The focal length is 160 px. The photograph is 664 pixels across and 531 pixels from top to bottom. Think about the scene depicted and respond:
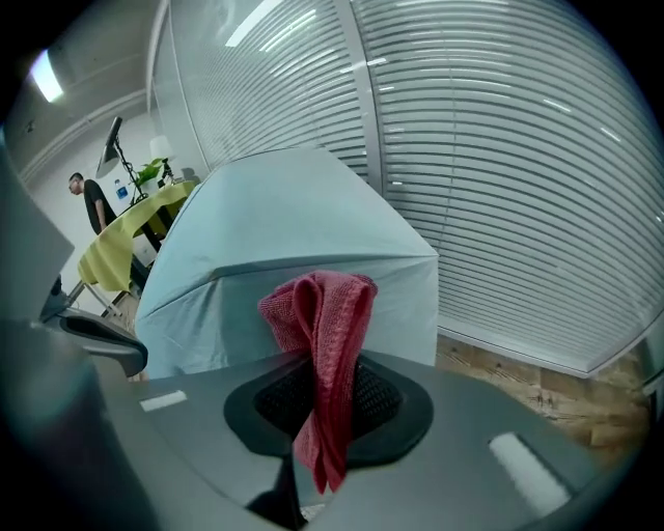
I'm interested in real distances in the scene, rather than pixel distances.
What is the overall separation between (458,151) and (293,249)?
1.236 feet

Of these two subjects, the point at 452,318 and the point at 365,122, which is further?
the point at 452,318

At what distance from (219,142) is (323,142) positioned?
0.75 metres

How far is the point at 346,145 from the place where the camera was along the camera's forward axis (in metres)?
0.36

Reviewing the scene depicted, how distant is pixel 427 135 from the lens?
0.796 ft

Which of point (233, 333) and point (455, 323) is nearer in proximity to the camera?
point (233, 333)

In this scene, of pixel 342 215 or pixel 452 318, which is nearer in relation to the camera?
pixel 342 215

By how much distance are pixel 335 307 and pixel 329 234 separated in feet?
0.26

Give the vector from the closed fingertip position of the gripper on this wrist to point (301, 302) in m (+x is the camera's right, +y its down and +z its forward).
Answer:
(-0.013, -0.029, -0.009)

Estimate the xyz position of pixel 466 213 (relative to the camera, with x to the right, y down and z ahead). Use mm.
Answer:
(312, -122, 291)

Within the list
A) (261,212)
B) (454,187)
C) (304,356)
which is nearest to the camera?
(304,356)

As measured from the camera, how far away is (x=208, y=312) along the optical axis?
0.10 meters

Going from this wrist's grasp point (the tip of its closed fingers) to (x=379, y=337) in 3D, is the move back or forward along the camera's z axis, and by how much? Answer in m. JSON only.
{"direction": "forward", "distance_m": 0.024}

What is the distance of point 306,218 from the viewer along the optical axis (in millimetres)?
153

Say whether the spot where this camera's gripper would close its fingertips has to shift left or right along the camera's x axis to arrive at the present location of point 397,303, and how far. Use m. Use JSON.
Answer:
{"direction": "right", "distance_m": 0.067}

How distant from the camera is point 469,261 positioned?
34.8 centimetres

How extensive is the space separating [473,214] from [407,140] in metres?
0.23

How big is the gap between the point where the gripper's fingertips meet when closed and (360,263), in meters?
0.07

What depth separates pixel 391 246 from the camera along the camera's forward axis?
0.15 metres

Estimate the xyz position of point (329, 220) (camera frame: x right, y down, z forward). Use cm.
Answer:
(-0.3, -4.6, 15.6)

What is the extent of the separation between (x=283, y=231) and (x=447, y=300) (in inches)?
22.43

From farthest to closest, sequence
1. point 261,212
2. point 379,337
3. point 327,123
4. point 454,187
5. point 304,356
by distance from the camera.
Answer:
point 327,123 → point 454,187 → point 261,212 → point 379,337 → point 304,356

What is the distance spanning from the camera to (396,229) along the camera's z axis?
165 millimetres

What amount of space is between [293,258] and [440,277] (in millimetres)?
487

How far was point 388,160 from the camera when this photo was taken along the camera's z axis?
1.072ft

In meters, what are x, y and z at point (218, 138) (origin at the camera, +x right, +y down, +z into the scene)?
(-0.639, -0.712, 0.618)

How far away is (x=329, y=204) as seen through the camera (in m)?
0.17
